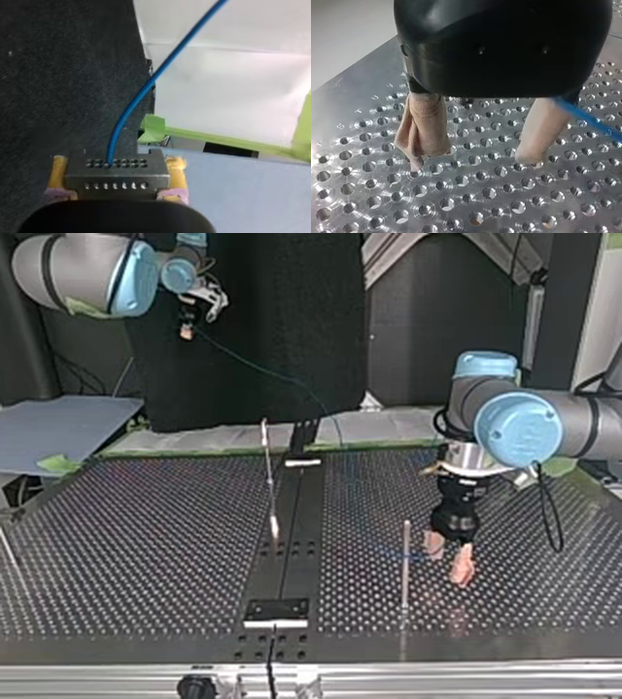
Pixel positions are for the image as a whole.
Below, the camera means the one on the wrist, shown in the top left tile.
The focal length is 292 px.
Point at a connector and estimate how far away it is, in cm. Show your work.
Pixel: (117, 170)
Endpoints: (65, 173), (168, 175)
Size in the image = sqrt((168 - 65)^2 + (175 - 173)^2) = 103 px
Actual size ≈ 3.9 cm
Depth = focal length * actual size / size in the image = 292 * 3.9 / 103 = 11.1 cm
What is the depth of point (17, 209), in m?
0.384
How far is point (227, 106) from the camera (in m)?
0.536
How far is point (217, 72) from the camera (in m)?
0.504
